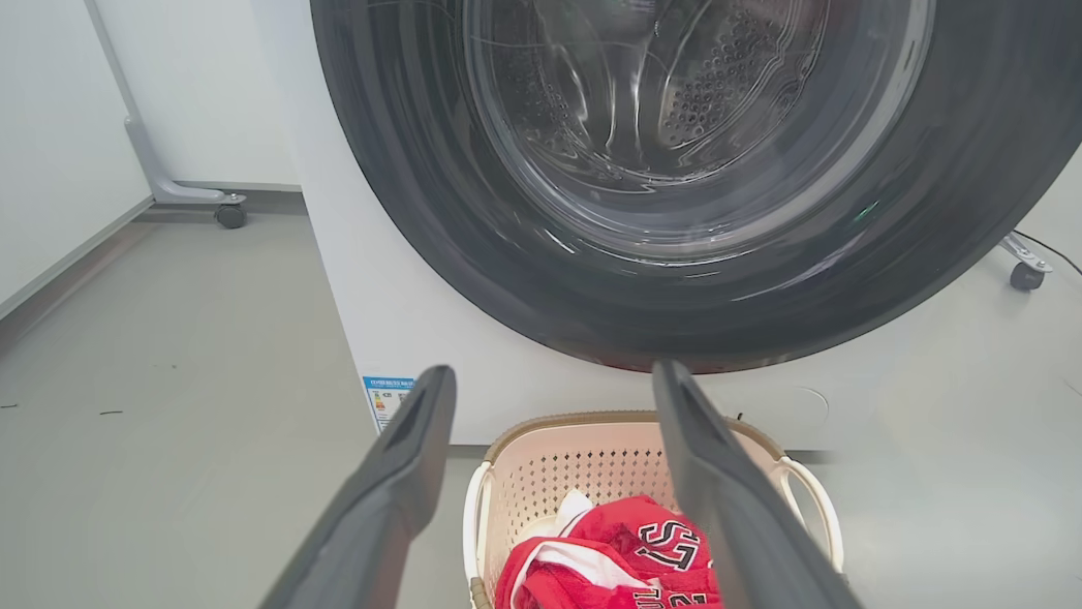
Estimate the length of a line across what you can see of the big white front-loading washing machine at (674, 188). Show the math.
Actual size ~ 51.3 cm
Endpoints: (304, 188), (1045, 188)
Size in pixels = 1045 - 304 = 741 px
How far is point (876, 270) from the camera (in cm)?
35.4
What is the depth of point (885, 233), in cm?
34.9
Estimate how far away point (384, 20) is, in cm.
33.6
